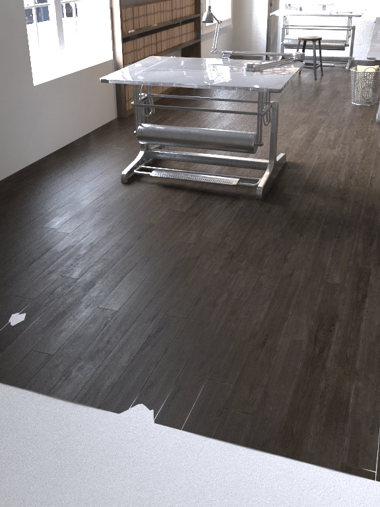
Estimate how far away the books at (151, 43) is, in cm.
688.1
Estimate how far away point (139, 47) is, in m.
6.544
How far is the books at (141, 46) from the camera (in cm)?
663.8
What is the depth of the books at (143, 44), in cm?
669.8
